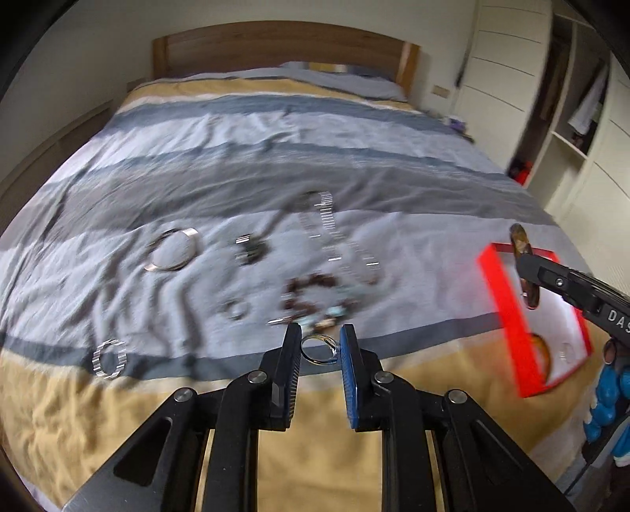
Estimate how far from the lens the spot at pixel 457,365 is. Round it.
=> 19cm
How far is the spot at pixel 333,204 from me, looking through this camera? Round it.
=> 33cm
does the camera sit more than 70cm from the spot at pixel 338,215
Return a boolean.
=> false
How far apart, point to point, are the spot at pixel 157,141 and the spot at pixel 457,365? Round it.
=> 74cm
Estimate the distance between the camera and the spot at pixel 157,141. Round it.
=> 46cm
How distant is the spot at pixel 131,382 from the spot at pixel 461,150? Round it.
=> 104cm
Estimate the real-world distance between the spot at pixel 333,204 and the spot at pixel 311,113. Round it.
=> 57cm
